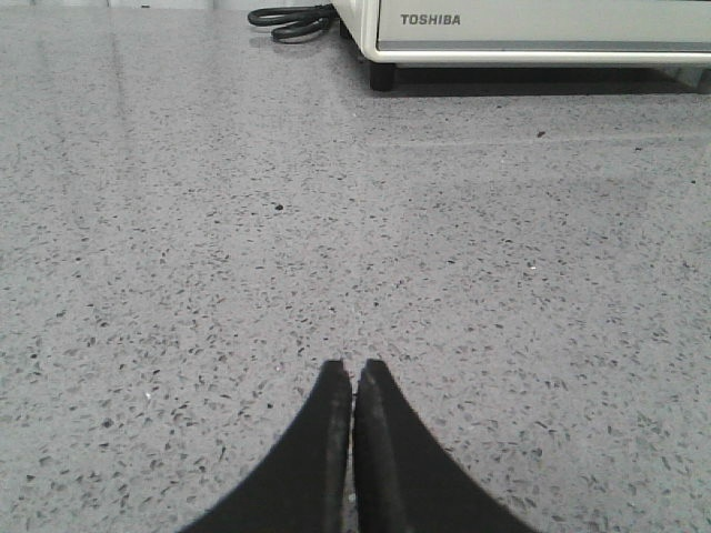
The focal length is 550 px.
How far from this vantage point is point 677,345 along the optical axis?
7.75 inches

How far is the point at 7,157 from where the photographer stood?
287mm

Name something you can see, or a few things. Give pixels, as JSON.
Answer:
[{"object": "black coiled cable", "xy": [292, 19]}]

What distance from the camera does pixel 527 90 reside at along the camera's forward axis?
1.362 feet

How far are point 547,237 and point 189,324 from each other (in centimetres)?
15.9

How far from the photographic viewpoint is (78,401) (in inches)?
6.48

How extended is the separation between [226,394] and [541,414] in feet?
0.317

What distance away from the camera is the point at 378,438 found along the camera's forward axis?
0.082 metres

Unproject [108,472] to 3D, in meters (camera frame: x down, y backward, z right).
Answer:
(0.060, -0.146, -0.066)

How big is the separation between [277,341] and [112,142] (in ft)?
0.610

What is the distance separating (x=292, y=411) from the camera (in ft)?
0.542

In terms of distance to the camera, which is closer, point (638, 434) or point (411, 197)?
point (638, 434)

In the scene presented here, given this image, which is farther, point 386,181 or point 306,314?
point 386,181

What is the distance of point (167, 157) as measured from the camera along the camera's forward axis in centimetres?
29.8

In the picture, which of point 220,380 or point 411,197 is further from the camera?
point 411,197

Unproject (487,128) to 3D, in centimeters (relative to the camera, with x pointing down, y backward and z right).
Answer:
(-7.4, -35.1, 8.4)

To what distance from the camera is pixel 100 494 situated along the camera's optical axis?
0.463ft

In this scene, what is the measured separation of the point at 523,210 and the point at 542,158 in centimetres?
6.4
